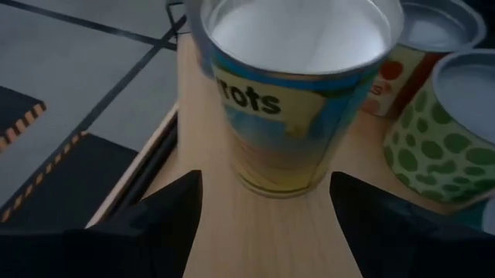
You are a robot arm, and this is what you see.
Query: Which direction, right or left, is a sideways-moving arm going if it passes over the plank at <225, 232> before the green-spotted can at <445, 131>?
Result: right
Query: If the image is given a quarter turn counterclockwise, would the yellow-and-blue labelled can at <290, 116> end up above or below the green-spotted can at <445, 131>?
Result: below
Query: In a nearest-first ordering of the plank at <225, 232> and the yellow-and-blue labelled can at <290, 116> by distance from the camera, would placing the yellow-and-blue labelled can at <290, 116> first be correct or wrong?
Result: correct
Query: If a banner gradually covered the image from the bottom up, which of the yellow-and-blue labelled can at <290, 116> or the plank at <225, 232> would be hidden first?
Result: the plank
